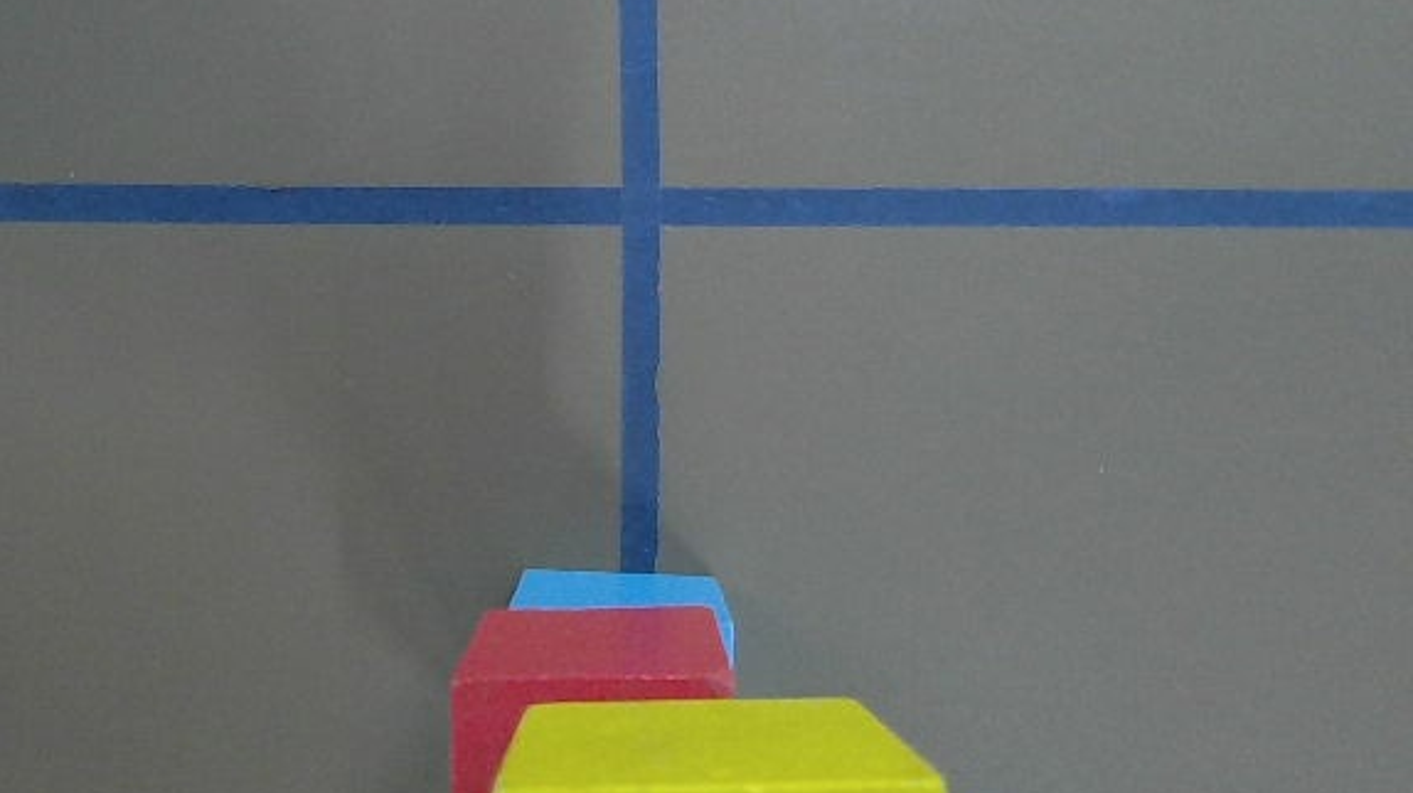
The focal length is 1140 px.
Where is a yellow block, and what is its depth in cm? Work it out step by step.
Location: (720, 781)
Opposite edges: (496, 783), (944, 783)
Size in pixels = 944 - 496 = 448 px
Physical size ~ 5.4 cm
Depth = focal length * physical size / size in pixels = 1140 * 5.4 / 448 = 13.7 cm
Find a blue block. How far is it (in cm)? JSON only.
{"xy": [545, 589], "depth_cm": 28.0}
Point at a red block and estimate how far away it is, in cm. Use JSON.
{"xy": [530, 656], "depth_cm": 20.9}
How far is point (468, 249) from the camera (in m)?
0.296
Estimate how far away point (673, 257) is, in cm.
29.7
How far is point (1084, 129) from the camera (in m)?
0.299
